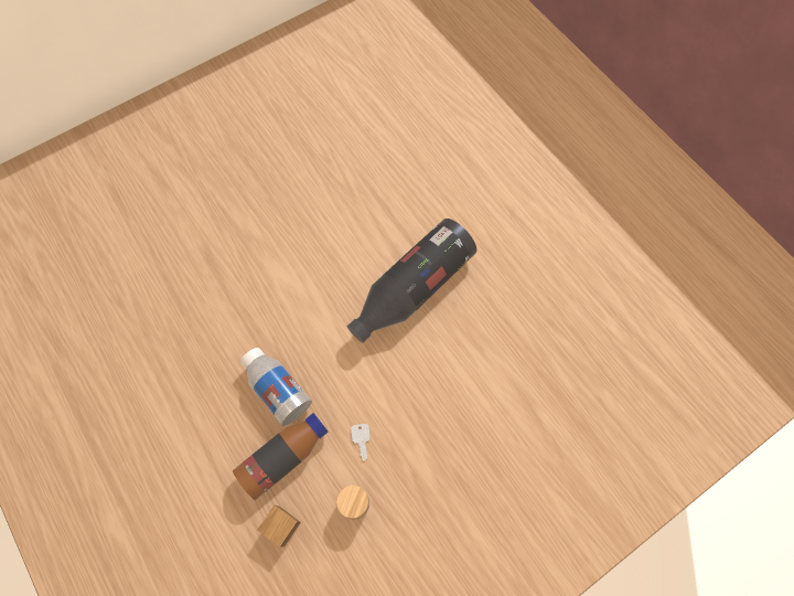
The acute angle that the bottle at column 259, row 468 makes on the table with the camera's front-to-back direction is 50 degrees.
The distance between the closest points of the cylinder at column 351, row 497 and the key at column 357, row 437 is 1.2 inches.
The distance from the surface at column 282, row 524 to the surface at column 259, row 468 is 2.7 inches.
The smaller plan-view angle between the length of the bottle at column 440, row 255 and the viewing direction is 45 degrees.
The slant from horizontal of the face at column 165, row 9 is 90 degrees.
